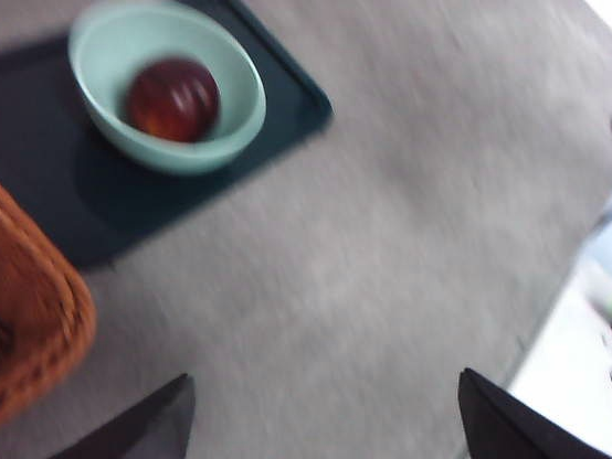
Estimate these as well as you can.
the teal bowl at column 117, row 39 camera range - 35cm.
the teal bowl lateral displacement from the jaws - 15cm to the left.
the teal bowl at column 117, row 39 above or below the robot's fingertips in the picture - Above.
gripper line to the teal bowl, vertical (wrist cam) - 10cm up.
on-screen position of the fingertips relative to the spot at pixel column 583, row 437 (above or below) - Above.
